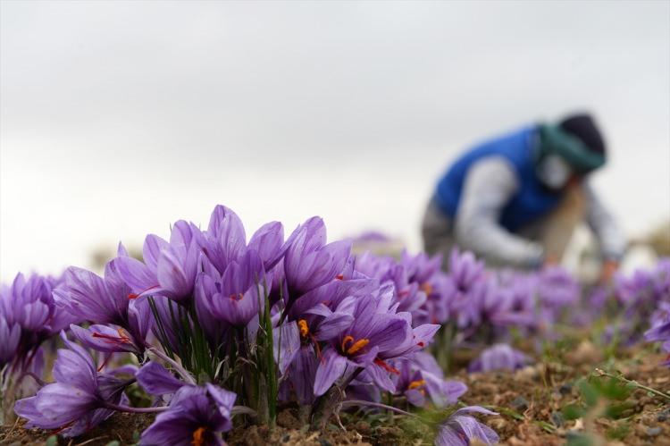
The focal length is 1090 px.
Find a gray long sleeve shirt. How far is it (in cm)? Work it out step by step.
Location: (504, 242)
Endpoints: (459, 205), (623, 240)
Span in the image = √((623 − 459)² + (240 − 205)²) = 168 px
Real span ≈ 65.8 cm
Depth = focal length × real span ÷ span in the image = 1090 × 65.8 ÷ 168 = 426.9 cm
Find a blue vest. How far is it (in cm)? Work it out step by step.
Location: (523, 168)
Endpoints: (440, 179), (559, 194)
Span in the image = √((559 − 440)² + (194 − 179)²) = 120 px
Real span ≈ 49.5 cm
Depth = focal length × real span ÷ span in the image = 1090 × 49.5 ÷ 120 = 449.6 cm
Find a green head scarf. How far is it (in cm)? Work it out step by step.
Location: (568, 148)
Endpoints: (540, 133), (601, 166)
Span in the image = √((601 − 540)² + (166 − 133)²) = 69 px
Real span ≈ 27.6 cm
Depth = focal length × real span ÷ span in the image = 1090 × 27.6 ÷ 69 = 436.0 cm
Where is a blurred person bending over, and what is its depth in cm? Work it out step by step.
Location: (523, 197)
Endpoints: (422, 225), (604, 163)
Span in the image = √((604 − 422)² + (225 − 163)²) = 192 px
Real span ≈ 78.1 cm
Depth = focal length × real span ÷ span in the image = 1090 × 78.1 ÷ 192 = 443.4 cm
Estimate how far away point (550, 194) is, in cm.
455.3
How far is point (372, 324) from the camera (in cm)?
210.8
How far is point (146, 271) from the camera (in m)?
2.102
